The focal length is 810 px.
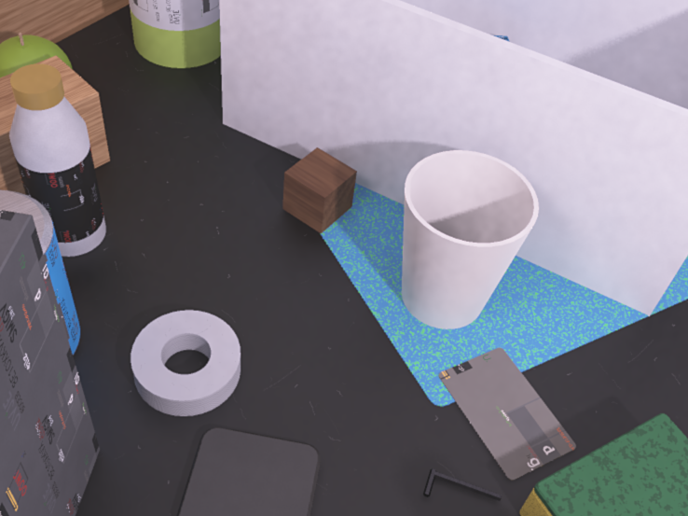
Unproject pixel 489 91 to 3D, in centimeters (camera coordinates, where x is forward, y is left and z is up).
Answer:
(54.5, -9.8, 11.1)

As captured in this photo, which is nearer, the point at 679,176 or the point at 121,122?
the point at 679,176

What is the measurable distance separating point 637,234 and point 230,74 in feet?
1.103

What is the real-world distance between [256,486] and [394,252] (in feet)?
0.714

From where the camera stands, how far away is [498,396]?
546 millimetres

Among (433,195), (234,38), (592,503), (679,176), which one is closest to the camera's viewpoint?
(592,503)

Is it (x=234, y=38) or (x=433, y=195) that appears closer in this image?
(x=433, y=195)

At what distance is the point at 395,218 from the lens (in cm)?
64.5

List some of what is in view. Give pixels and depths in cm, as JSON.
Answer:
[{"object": "card", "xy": [506, 412], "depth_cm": 53.8}, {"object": "cup", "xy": [466, 213], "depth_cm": 57.9}, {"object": "block", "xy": [319, 189], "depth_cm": 60.3}]

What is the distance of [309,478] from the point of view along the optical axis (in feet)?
1.602

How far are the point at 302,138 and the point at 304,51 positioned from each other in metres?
0.083

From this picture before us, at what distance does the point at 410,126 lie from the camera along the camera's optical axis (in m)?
0.599

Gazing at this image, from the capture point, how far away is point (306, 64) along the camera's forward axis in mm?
610

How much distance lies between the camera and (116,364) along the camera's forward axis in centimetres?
53.7

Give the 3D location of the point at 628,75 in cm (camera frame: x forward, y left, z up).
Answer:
(76.4, -26.8, 17.2)

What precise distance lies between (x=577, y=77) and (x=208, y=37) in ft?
1.193

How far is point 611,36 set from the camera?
2.456 feet

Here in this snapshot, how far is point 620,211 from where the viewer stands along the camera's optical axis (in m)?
0.556
